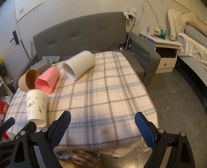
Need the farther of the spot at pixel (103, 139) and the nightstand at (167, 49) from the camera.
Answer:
nightstand at (167, 49)
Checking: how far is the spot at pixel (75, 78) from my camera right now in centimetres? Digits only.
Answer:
26.5
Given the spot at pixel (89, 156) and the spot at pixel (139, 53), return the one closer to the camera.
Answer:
spot at pixel (89, 156)
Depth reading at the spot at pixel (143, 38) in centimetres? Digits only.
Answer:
88.1
